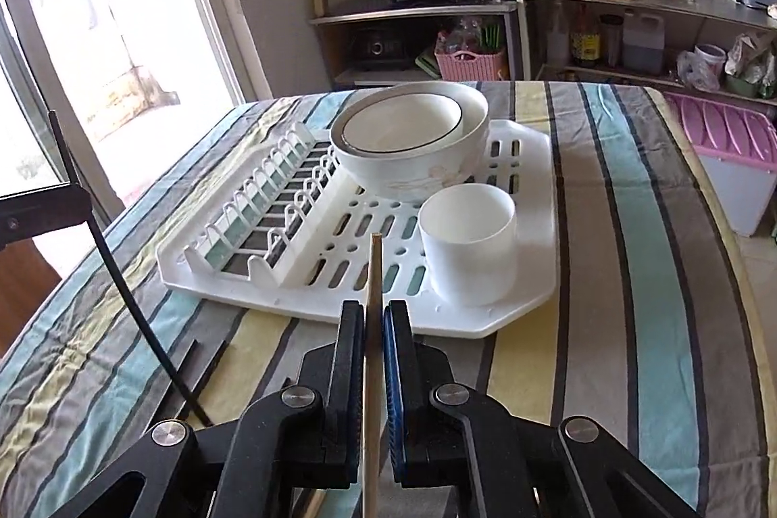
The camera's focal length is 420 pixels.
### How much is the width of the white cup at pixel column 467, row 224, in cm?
about 6.2 cm

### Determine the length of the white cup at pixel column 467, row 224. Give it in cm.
about 8.8 cm

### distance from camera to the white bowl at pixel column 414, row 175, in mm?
about 343 mm

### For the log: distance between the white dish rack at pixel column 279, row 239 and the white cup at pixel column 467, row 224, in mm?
about 189 mm

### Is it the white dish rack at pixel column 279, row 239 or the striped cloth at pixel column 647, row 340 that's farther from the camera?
the white dish rack

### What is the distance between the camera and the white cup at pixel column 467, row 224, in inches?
about 11.6 in

